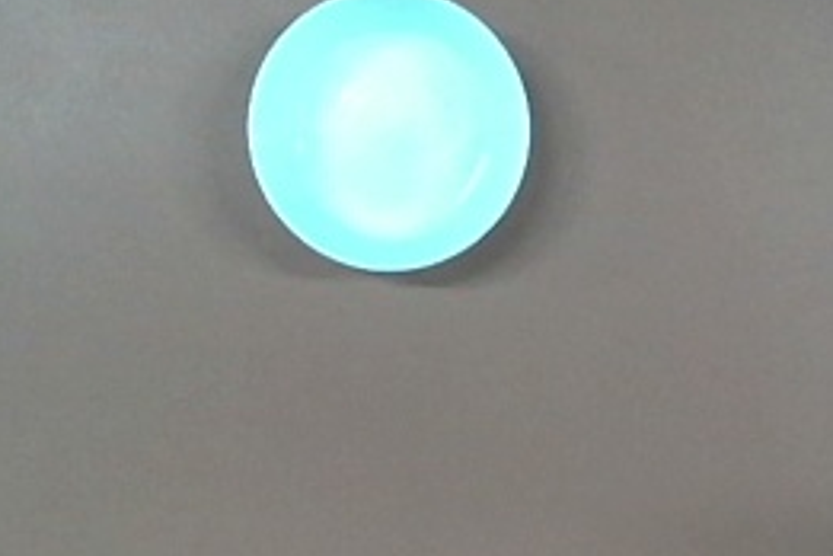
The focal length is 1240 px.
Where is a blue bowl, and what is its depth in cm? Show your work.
Pixel: (390, 129)
Endpoints: (247, 131), (531, 131)
Size in the image = 531 − 247 = 284 px
Physical size ≈ 12.6 cm
Depth = focal length × physical size ÷ size in the image = 1240 × 12.6 ÷ 284 = 55.0 cm
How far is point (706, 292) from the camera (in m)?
0.585
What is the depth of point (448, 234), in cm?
56.2
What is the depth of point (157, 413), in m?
0.583
